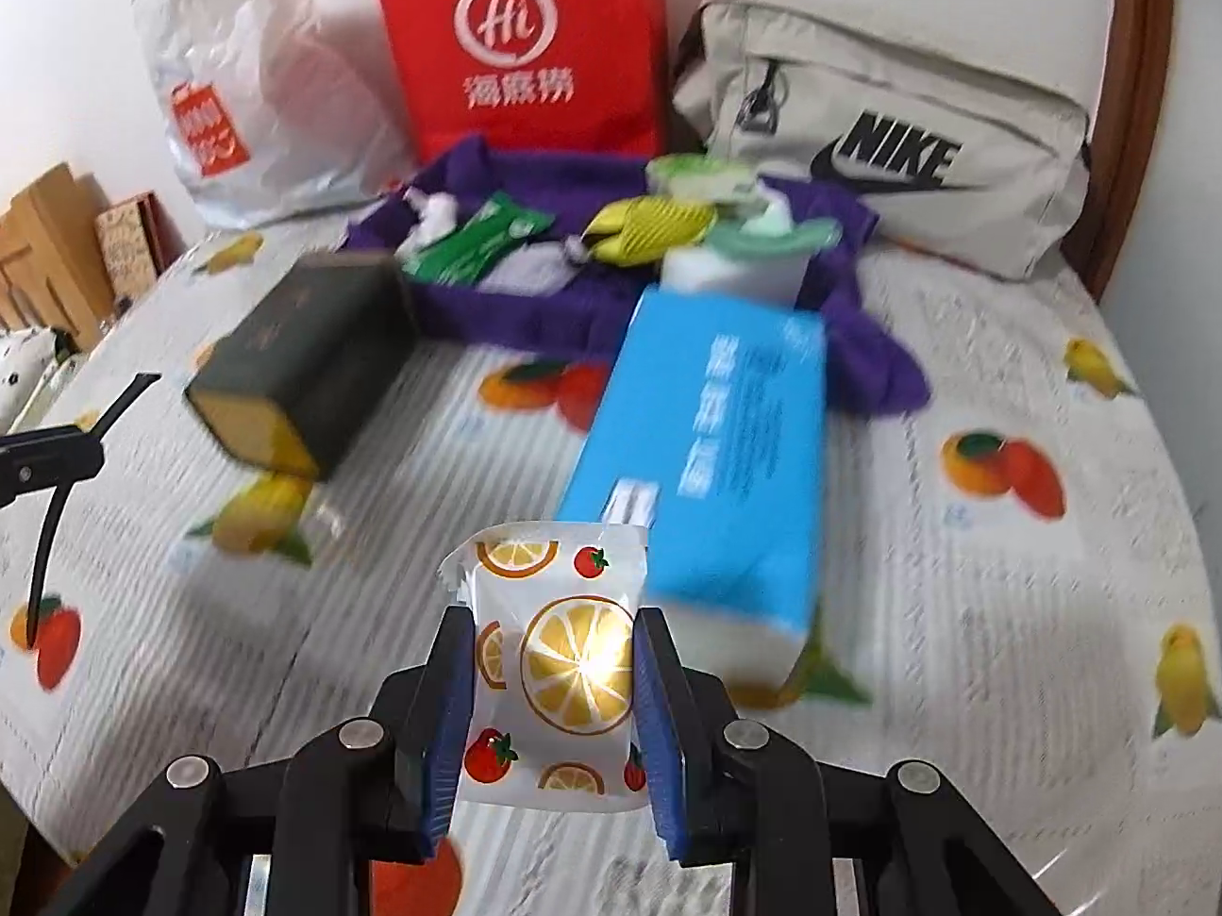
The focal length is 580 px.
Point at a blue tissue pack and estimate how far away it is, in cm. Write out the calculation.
Pixel: (707, 441)
Edges: (572, 477), (821, 504)
Apparent span = √((821 - 572)² + (504 - 477)²) = 250 px
Physical span ≈ 8.4 cm
Distance from the camera = focal length · physical span / apparent span = 580 · 8.4 / 250 = 19.5 cm
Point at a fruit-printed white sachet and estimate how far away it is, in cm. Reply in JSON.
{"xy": [549, 591], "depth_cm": 11.4}
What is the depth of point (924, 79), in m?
0.29
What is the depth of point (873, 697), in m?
0.18
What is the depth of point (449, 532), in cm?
25.7
